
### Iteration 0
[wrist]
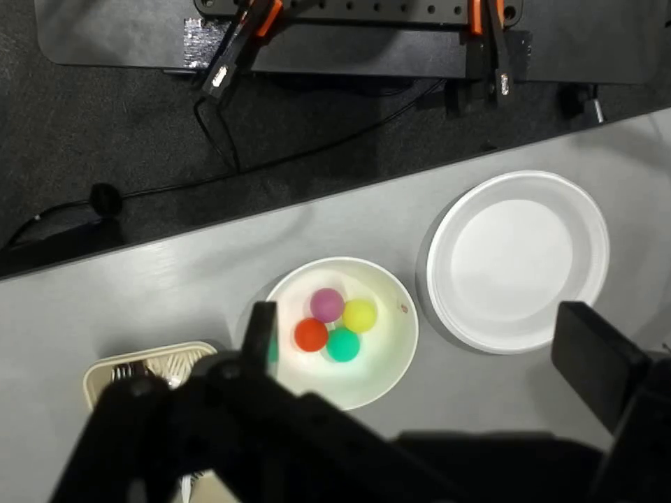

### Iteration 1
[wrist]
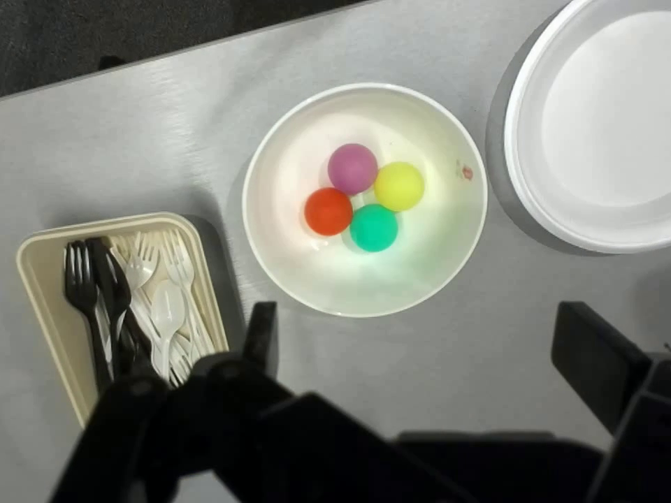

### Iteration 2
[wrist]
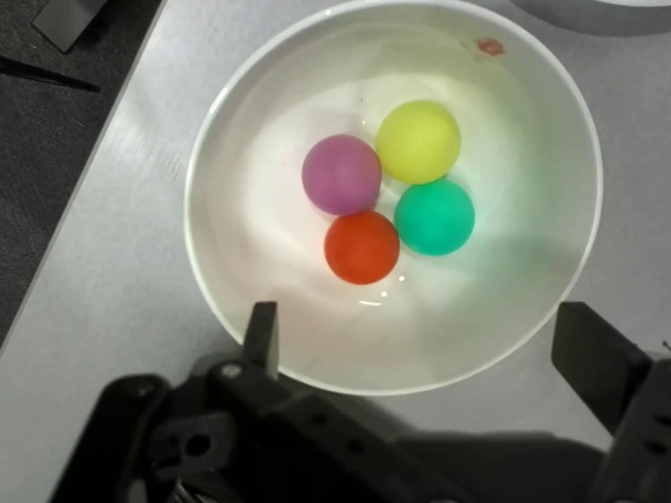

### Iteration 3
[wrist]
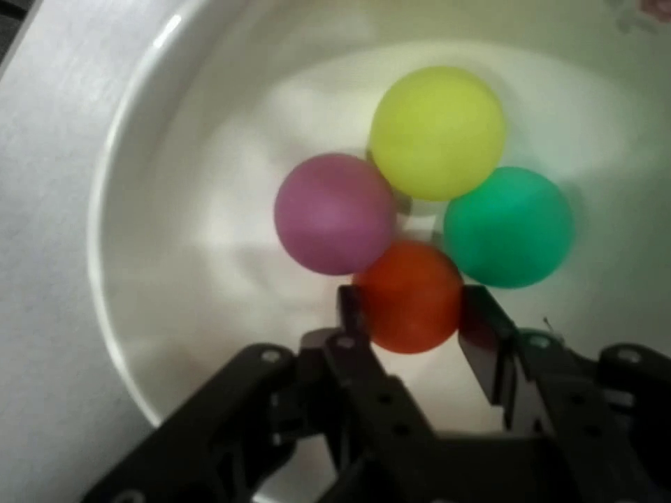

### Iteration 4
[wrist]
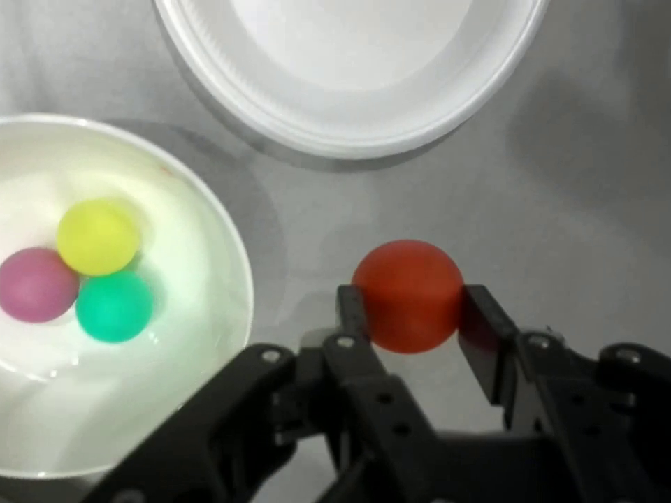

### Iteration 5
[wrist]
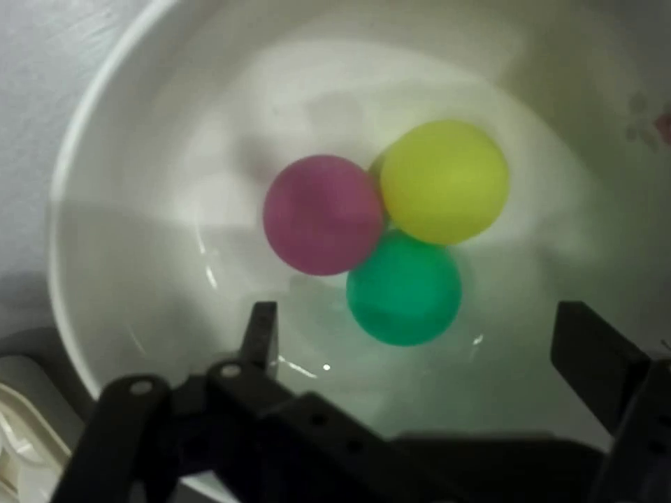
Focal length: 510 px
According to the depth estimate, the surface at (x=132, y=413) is 10 centimetres from the camera.
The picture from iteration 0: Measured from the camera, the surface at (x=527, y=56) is 57 centimetres away.
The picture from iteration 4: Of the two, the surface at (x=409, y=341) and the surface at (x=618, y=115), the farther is the surface at (x=618, y=115).
